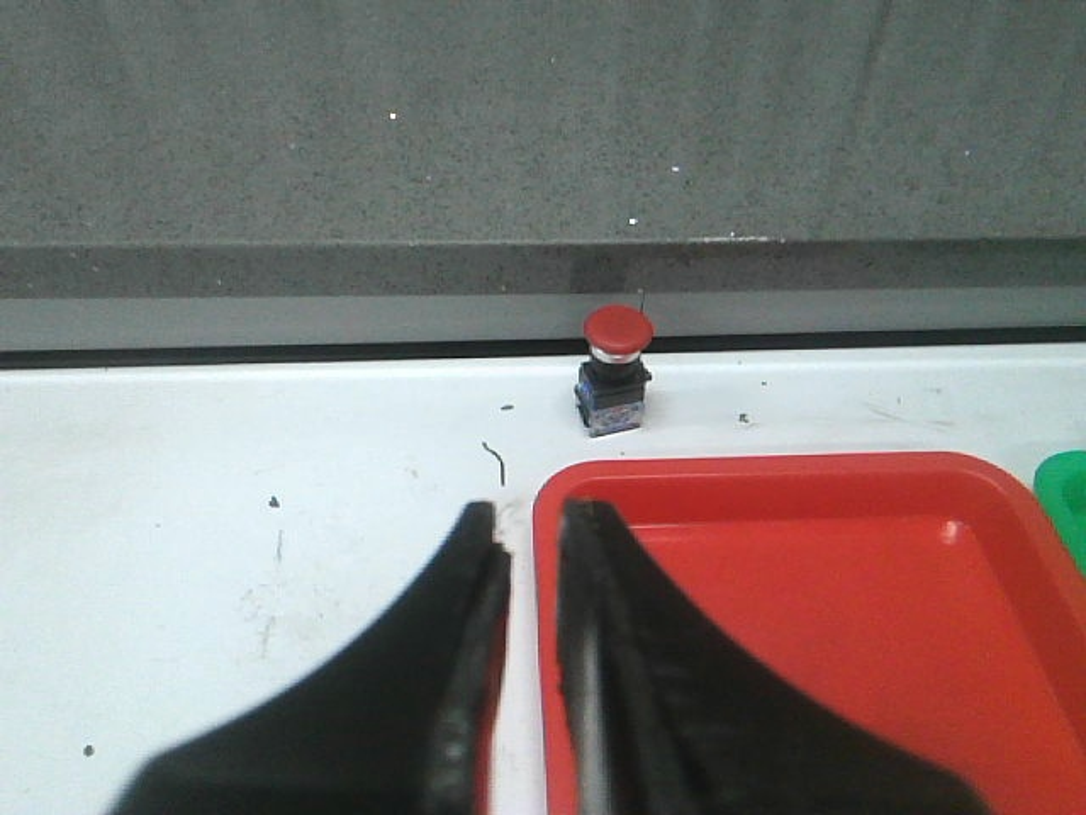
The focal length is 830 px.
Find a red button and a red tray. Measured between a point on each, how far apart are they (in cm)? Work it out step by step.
Red button: pixel (616, 330), depth ≈ 45.6 cm
Red tray: pixel (903, 584), depth ≈ 42.6 cm
Difference in the image plane ≈ 19.4 cm
Depth difference = 45.6 - 42.6 = 3.0 cm
Straight-line distance = sqrt(difference in the image plane^2 + depth difference^2) = sqrt(19.4^2 + 3.0^2) = 19.6 cm
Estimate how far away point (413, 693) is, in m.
0.069
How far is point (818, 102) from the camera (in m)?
0.603
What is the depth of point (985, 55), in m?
0.661
